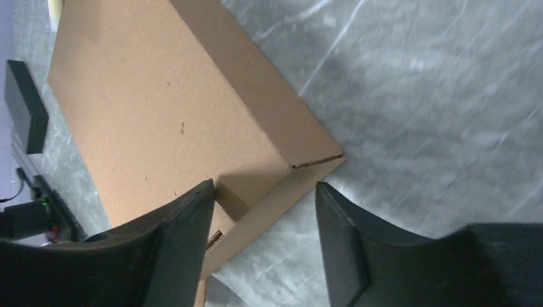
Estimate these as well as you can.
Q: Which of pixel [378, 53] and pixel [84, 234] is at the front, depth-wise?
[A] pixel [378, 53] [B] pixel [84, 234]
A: [A] pixel [378, 53]
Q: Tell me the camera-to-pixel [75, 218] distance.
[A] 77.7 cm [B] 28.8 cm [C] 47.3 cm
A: [C] 47.3 cm
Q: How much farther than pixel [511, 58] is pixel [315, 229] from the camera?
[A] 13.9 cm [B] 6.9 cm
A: [B] 6.9 cm
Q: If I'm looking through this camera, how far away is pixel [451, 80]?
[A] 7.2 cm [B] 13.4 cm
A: [B] 13.4 cm
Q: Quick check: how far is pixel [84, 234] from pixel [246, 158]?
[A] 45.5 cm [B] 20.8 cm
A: [A] 45.5 cm
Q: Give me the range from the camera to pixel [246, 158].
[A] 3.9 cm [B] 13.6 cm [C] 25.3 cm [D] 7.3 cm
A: [B] 13.6 cm
